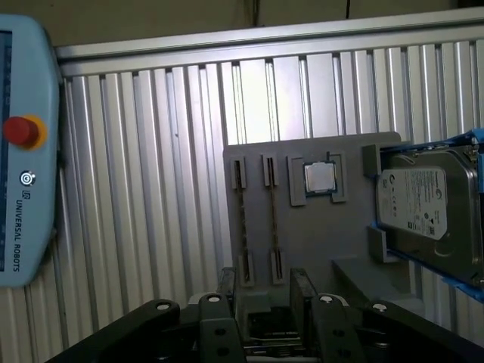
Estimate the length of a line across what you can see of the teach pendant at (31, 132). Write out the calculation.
Actual size ≈ 28.5 cm
Edges: (31, 18), (31, 280)
Size in the image = 280 − 18 = 262 px
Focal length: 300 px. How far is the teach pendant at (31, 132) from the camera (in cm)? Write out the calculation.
Distance = focal length × actual size / size in the image = 300 × 28.5 / 262 = 32.6 cm
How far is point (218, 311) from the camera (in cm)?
10.0
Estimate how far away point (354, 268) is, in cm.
32.2
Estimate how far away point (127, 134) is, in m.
0.355
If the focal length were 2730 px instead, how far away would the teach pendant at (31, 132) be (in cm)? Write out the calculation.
Distance = focal length × actual size / size in the image = 2730 × 28.5 / 262 = 297.0 cm
